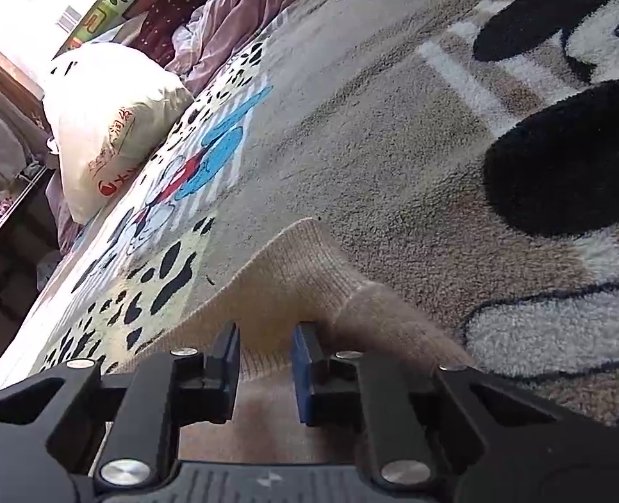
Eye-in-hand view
[INFO] range to point <368, 195>: 7.9 in
[INFO] true distance point <234, 15> to point <261, 163>: 29.3 in
[INFO] depth to point <261, 163>: 13.0 in
